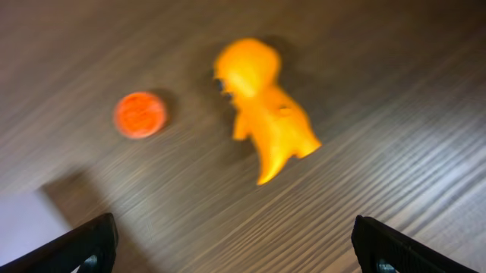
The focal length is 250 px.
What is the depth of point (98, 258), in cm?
8.2
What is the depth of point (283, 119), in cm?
23.1
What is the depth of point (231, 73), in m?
0.241
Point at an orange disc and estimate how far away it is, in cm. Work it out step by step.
Position in the image: (140, 117)
Endpoints: (130, 95), (150, 135)
Size in pixels = sqrt((150 - 130)^2 + (135 - 95)^2) = 45 px
Actual size: about 5.1 cm
Distance from the camera = focal length * actual size / size in pixels = 250 * 5.1 / 45 = 28.3 cm
